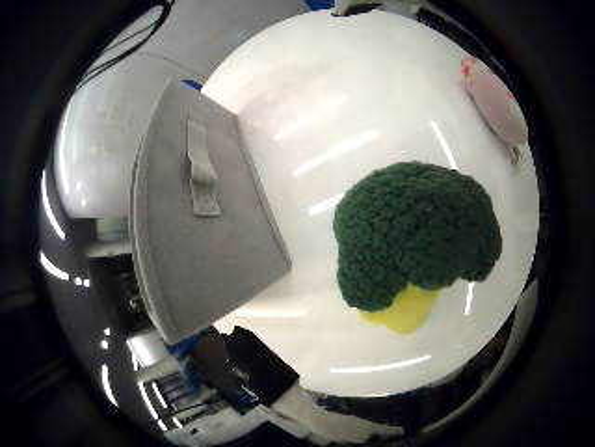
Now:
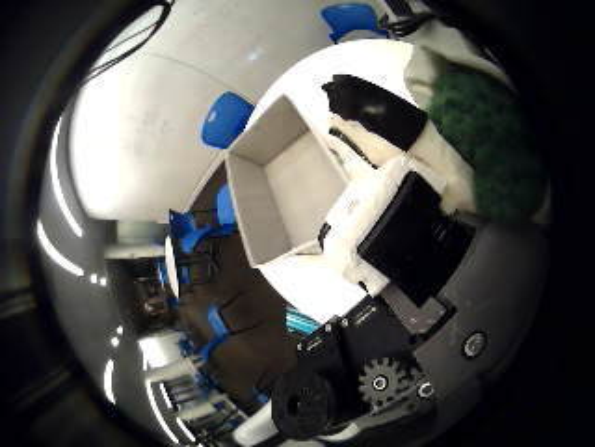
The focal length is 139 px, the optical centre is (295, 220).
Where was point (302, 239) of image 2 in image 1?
hidden
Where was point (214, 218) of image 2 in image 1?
hidden
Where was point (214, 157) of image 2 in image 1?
hidden
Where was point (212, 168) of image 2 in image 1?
hidden
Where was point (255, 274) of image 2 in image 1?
hidden
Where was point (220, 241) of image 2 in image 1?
hidden
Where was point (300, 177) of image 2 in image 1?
hidden
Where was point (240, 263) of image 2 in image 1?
hidden
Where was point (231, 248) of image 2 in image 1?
hidden
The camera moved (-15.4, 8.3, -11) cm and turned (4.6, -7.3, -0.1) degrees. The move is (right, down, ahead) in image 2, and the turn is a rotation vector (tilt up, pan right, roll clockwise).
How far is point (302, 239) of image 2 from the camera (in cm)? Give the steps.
In image 1: hidden, so can't triangulate
Estimated depth ≈ 37.7 cm
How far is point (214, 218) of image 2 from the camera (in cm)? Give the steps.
In image 1: hidden, so can't triangulate
Estimated depth ≈ 220.4 cm
